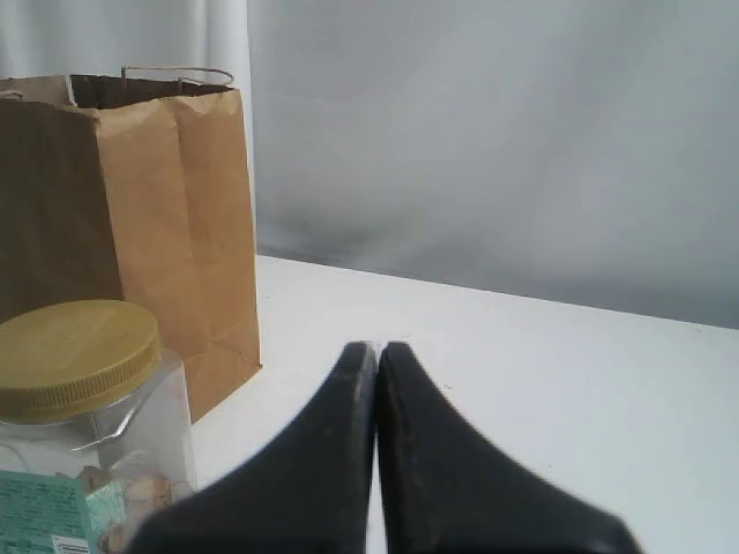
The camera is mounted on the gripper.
The distance between the camera and pixel [422, 332] comes out to 63.6 cm.
Depth-wise, of pixel [265, 253] and pixel [148, 223], the nearer is pixel [148, 223].
Along the camera's viewing axis, pixel [245, 342] is 54.0 cm out.
The depth at pixel [480, 423] is 49.7 cm.
The depth of pixel [142, 37] is 81.2 cm.
